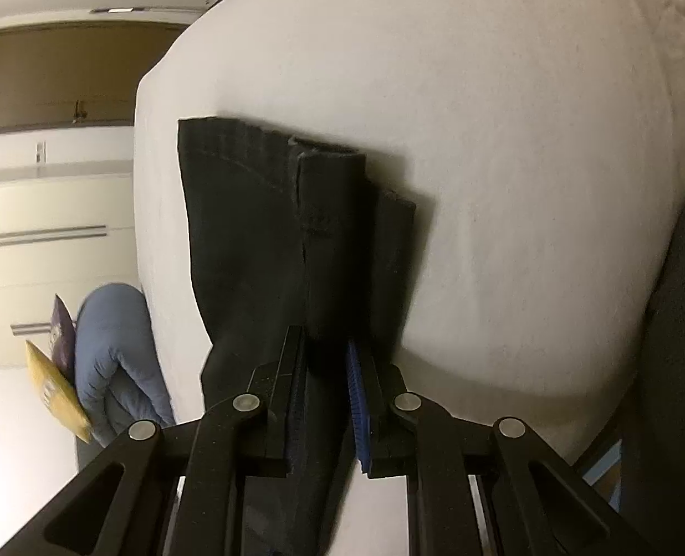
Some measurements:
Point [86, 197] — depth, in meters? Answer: about 2.34m
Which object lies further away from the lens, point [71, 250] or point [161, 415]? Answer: point [71, 250]
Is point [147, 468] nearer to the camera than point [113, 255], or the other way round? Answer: point [147, 468]
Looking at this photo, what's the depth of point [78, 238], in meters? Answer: about 2.38m
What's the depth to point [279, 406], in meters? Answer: about 0.08m
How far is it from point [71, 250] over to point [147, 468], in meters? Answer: about 3.30m
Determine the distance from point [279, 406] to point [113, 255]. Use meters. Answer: about 3.31m
